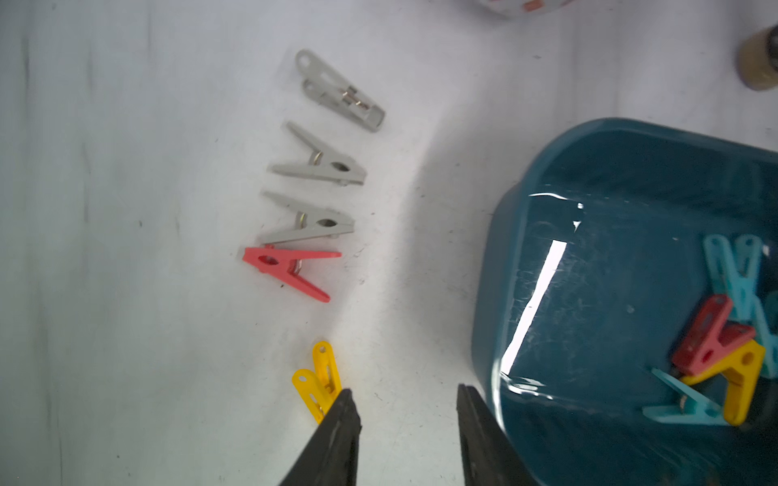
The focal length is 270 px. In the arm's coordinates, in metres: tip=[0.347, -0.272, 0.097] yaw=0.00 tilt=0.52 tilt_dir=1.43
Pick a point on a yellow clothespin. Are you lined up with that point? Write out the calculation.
Yellow clothespin: at (317, 385)
Spot straight below the gripper: (391, 332)
Error right in the image ≈ -0.046 m
Error up in the image ≈ -0.029 m
Image right, in the arm's axes = (cos(yaw), sin(yaw)) = (cos(0.00), sin(0.00)) = (1.000, 0.000)
Image up, in the arm's axes = (-sin(yaw), cos(yaw)) = (0.000, 1.000)
Move = error right · image right + error up · image up = -0.046 · (1.000, 0.000) + (-0.029) · (0.000, 1.000) = (-0.046, -0.029) m
Target = tip + move = (0.347, -0.272) + (-0.046, -0.029) = (0.301, -0.301) m
Distance to move = √((-0.046)² + (-0.029)²) = 0.054 m
Lined up (within 0.02 m)? 0.054 ≥ 0.02, so no
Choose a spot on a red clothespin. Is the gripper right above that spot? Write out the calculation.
Red clothespin: at (276, 262)
Spot straight below the gripper: (391, 332)
Error right in the image ≈ -0.070 m
Error up in the image ≈ 0.043 m
Image right, in the arm's axes = (cos(yaw), sin(yaw)) = (cos(0.00), sin(0.00)) = (1.000, 0.000)
Image up, in the arm's axes = (-sin(yaw), cos(yaw)) = (0.000, 1.000)
Move = error right · image right + error up · image up = -0.070 · (1.000, 0.000) + 0.043 · (0.000, 1.000) = (-0.070, 0.043) m
Target = tip + move = (0.347, -0.272) + (-0.070, 0.043) = (0.277, -0.229) m
Distance to move = √((-0.070)² + 0.043²) = 0.082 m
Lined up (within 0.02 m)? 0.082 ≥ 0.02, so no
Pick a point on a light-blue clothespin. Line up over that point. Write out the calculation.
Light-blue clothespin: at (698, 410)
Spot straight below the gripper: (391, 332)
Error right in the image ≈ 0.204 m
Error up in the image ≈ -0.052 m
Image right, in the arm's axes = (cos(yaw), sin(yaw)) = (cos(0.00), sin(0.00)) = (1.000, 0.000)
Image up, in the arm's axes = (-sin(yaw), cos(yaw)) = (0.000, 1.000)
Move = error right · image right + error up · image up = 0.204 · (1.000, 0.000) + (-0.052) · (0.000, 1.000) = (0.204, -0.052) m
Target = tip + move = (0.347, -0.272) + (0.204, -0.052) = (0.551, -0.324) m
Distance to move = √(0.204² + (-0.052)²) = 0.211 m
Lined up to begin with (within 0.02 m)? 0.211 ≥ 0.02, so no
